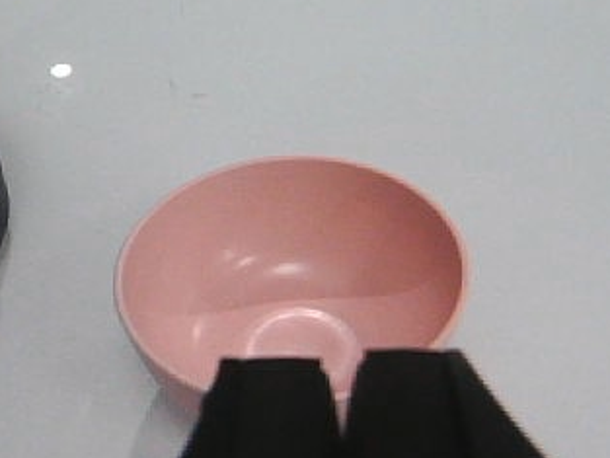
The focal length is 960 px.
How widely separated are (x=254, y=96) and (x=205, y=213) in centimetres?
17.0

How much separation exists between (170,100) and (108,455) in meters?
0.245

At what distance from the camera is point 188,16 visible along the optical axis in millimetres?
635

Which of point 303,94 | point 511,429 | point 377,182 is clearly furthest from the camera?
point 303,94

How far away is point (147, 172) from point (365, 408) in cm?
41.3

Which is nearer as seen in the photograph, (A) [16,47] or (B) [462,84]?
(B) [462,84]

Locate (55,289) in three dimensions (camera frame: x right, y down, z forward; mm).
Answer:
(-113, 27, 440)

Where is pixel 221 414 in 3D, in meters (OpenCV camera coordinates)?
(-0.009, 0.019, 0.102)

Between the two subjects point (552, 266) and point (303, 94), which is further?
point (303, 94)

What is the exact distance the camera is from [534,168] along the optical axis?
502 millimetres

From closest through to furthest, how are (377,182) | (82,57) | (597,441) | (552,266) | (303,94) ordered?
(597,441), (377,182), (552,266), (303,94), (82,57)

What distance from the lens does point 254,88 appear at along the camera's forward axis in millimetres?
565

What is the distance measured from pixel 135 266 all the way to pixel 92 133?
0.182m

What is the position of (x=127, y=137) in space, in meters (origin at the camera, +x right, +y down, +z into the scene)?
(-0.098, -0.051, 0.531)

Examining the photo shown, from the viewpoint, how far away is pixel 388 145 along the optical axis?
52.0cm

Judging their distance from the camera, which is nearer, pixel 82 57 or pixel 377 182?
pixel 377 182

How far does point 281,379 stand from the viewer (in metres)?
0.108

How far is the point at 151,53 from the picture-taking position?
599 millimetres

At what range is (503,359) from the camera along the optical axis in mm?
404

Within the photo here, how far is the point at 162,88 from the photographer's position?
567 millimetres

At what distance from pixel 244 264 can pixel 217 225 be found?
2.2 centimetres

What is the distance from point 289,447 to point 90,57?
0.533m

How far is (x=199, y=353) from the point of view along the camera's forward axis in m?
0.393
